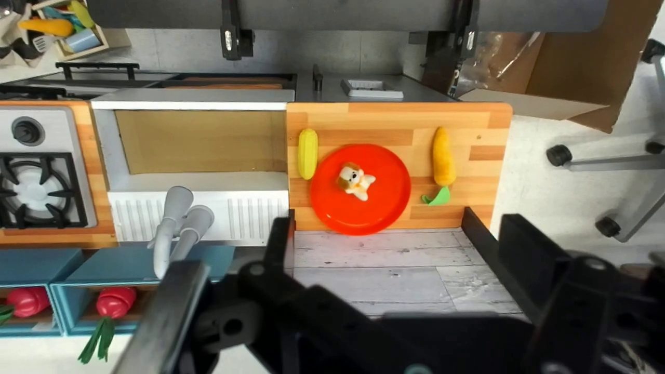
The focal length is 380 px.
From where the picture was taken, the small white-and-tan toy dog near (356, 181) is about 62.3 cm away.
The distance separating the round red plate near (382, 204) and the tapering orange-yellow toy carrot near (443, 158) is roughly 13.3 cm.
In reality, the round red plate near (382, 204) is 17.7 cm wide.
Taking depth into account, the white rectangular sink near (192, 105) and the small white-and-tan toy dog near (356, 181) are 31.2 cm apart.
